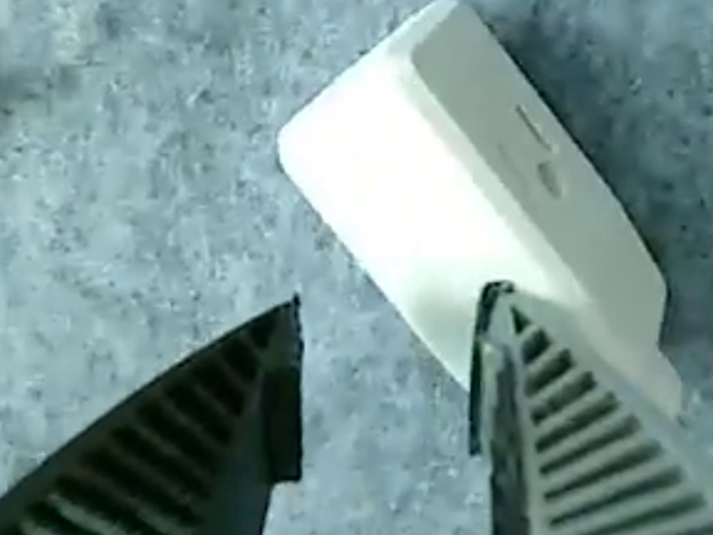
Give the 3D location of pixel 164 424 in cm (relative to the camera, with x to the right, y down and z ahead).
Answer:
(-1.8, 1.5, 10.9)

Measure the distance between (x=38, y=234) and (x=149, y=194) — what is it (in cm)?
2.0

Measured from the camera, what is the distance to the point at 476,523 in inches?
6.43

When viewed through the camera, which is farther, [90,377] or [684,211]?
[90,377]

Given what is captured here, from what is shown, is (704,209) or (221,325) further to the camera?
(221,325)

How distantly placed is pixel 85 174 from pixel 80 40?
0.02 meters

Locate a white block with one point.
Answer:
[439, 172]

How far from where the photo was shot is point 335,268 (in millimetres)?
157

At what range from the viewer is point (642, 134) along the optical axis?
140 millimetres

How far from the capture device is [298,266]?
0.519 ft

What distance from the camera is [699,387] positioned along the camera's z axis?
0.15 meters

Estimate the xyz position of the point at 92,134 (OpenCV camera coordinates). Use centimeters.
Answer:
(-3.8, -1.9, 15.9)

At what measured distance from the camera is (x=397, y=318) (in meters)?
0.16

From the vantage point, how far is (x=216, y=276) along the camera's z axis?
6.38 inches

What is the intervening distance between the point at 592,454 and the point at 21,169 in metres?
0.10

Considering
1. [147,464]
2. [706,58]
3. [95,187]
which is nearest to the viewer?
[147,464]

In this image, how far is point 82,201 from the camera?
0.16 metres

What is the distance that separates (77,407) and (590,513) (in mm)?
101
